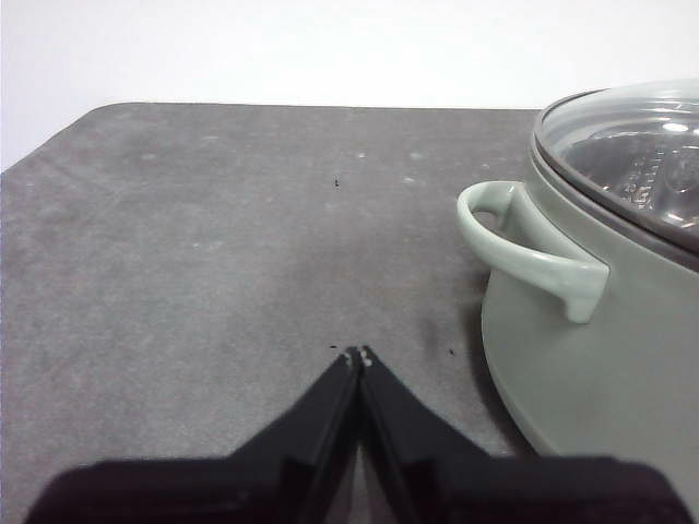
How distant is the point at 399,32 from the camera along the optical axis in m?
0.69

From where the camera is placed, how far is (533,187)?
21.3cm

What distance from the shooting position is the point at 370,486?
0.10 metres

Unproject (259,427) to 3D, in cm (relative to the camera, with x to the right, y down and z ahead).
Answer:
(-5.1, 8.6, 25.9)

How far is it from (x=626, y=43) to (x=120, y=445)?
783 millimetres

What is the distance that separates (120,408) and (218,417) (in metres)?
0.05

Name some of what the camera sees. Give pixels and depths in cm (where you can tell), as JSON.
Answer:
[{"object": "steamer", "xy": [612, 361], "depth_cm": 17.8}, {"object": "glass lid", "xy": [639, 147]}]

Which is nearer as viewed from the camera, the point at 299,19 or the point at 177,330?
the point at 177,330

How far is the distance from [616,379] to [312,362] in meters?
0.17

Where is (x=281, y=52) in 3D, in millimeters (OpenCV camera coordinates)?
(-108, -297, 703)

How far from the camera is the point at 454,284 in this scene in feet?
1.21

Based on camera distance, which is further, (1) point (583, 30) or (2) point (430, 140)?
(1) point (583, 30)

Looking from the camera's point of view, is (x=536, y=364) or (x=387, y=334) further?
(x=387, y=334)

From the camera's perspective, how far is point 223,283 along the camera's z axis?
1.190 feet

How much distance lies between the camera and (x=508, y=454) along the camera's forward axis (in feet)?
0.82

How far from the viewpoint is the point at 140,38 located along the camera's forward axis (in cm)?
68.9

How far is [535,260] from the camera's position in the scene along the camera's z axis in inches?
6.95

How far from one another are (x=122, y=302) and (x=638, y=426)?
309 millimetres
